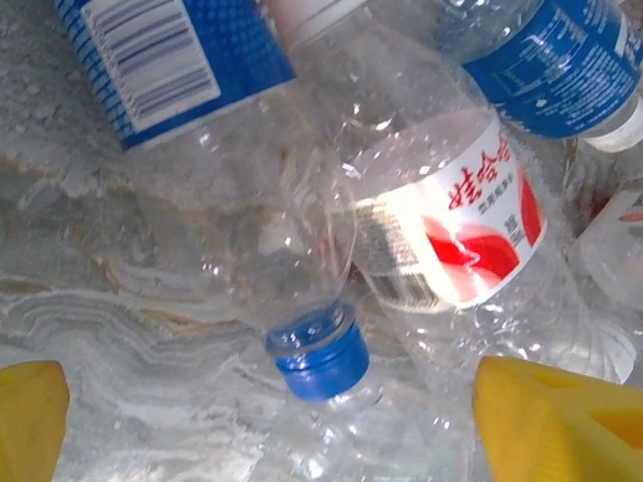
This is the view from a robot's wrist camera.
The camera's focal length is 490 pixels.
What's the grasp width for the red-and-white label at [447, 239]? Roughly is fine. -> The true width of the red-and-white label at [447, 239] is 64 millimeters.
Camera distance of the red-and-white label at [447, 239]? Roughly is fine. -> The estimated depth of the red-and-white label at [447, 239] from the camera is 156 millimeters.
